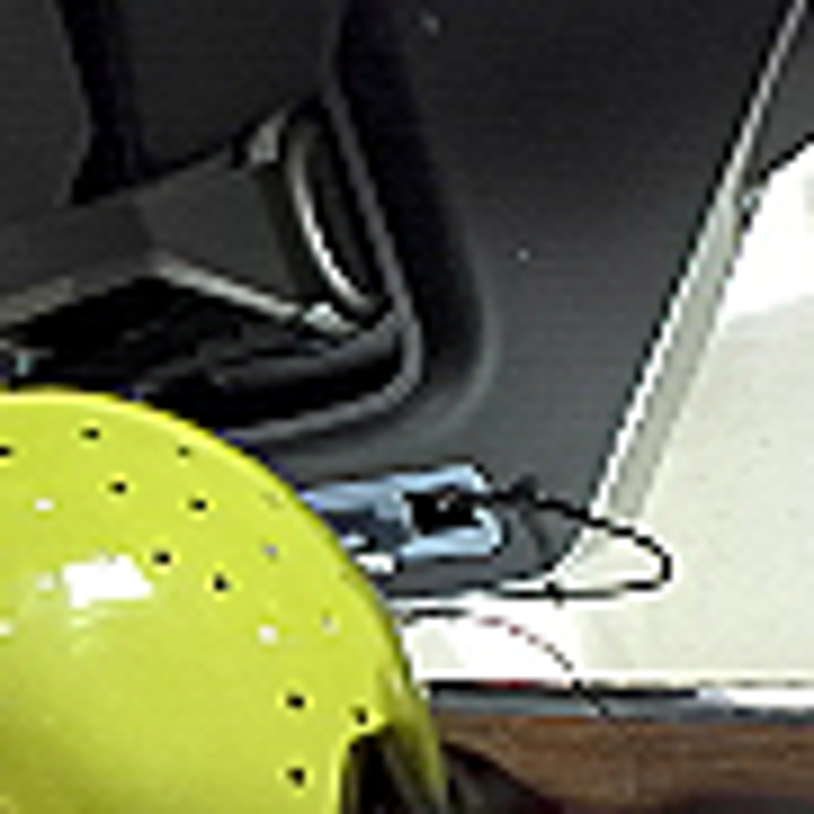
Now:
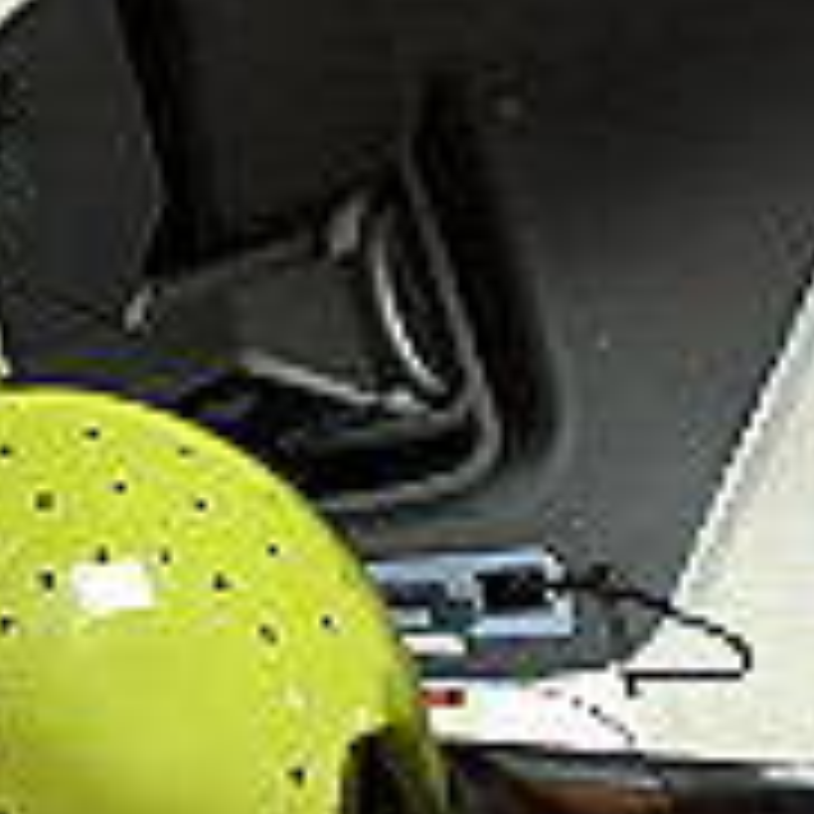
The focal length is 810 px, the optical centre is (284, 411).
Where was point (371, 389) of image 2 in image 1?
[290, 300]
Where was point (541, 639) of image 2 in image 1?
[468, 558]
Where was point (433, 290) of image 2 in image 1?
[353, 199]
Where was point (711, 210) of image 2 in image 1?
[623, 118]
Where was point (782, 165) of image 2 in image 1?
[690, 70]
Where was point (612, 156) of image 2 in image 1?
[528, 67]
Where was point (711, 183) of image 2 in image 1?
[622, 91]
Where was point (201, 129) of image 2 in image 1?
[126, 58]
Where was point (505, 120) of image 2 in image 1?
[424, 34]
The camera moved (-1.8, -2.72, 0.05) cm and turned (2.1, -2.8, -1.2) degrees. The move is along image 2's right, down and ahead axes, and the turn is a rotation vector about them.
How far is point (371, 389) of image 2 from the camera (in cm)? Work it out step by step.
In image 1: (290, 300)
Lens distortion: small
Without the rotation = (290, 300) rotated by (-2.1, 2.8, 1.2) degrees = (332, 331)
Shift in y = 331 - 389 = -58 px
Pixels from centre = 331 - 411 = -80 px
Depth = (focal length * move down - pixels from centre * move ahead) / shift = (810 * (-2.72) - (-80) * 0.05) / (-58) = (-2203.2 - (-4)) / (-58) = -2199.2 / (-58) = 37.9 cm
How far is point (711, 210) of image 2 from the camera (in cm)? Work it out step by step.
In image 1: (623, 118)
Lens distortion: small
Without the rotation = (623, 118) rotated by (-2.1, 2.8, 1.2) degrees = (672, 153)
Shift in y = 153 - 210 = -57 px
Pixels from centre = 153 - 411 = -258 px
Depth = (focal length * move down - pixels from centre * move ahead) / shift = (810 * (-2.72) - (-258) * 0.05) / (-57) = (-2203.2 - (-12.9)) / (-57) = -2190.3 / (-57) = 38.4 cm
